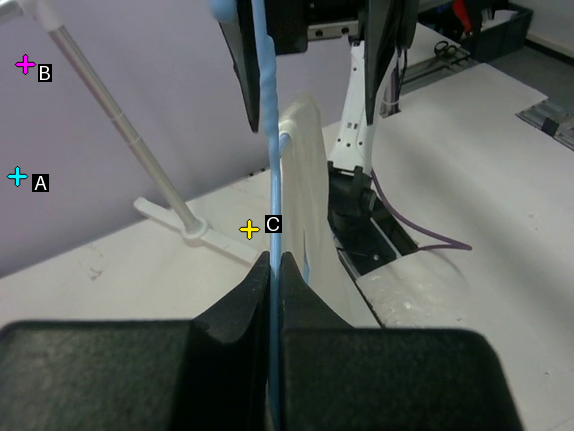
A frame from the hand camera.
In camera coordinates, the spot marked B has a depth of 552 millimeters.
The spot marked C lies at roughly 701 millimeters from the camera.
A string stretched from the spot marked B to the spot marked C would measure 458 millimeters.
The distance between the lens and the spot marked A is 659 millimeters.
